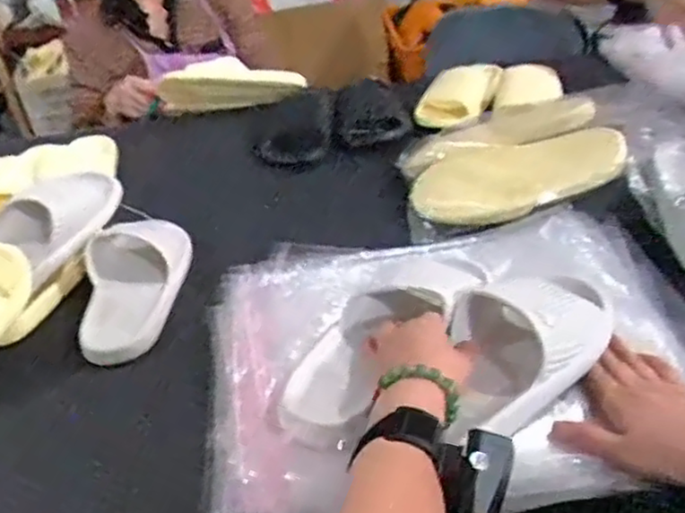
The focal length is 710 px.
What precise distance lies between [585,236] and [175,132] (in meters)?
0.885

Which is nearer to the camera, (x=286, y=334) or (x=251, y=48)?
(x=286, y=334)

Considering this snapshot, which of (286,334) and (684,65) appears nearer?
(286,334)

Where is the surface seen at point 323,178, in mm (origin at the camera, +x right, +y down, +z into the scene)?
(-32, -129, 1168)

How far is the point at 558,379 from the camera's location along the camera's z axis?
585mm

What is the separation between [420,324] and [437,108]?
642mm

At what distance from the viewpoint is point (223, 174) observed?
139.4cm

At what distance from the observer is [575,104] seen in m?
0.950

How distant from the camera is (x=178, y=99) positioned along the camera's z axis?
1241mm

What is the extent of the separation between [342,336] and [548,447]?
0.212 metres

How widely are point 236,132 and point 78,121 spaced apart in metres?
0.346

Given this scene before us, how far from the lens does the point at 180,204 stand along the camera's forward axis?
146.8cm

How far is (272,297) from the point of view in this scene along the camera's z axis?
28.62 inches

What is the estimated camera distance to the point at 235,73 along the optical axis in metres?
1.198

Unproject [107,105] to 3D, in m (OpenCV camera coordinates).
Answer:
(-0.464, -0.298, 1.396)

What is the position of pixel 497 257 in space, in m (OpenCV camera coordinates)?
(0.166, 0.001, 0.760)

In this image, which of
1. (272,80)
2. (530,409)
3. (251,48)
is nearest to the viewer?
(530,409)

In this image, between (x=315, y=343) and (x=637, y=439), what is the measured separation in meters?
0.299

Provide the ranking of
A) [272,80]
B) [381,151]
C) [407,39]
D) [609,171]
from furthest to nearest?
[407,39] → [272,80] → [381,151] → [609,171]

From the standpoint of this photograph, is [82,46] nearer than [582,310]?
No

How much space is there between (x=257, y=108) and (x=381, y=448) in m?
0.959

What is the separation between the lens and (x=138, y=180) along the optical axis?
1431mm

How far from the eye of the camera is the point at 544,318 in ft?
1.936
